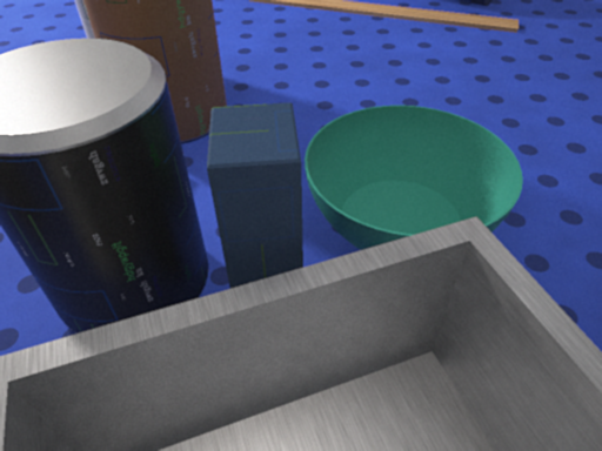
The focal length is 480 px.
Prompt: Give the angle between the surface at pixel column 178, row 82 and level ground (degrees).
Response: 90 degrees

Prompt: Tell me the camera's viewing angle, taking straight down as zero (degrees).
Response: 45 degrees

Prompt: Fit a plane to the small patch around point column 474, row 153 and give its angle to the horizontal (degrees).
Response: 69 degrees

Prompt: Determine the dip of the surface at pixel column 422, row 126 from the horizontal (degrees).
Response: 73 degrees

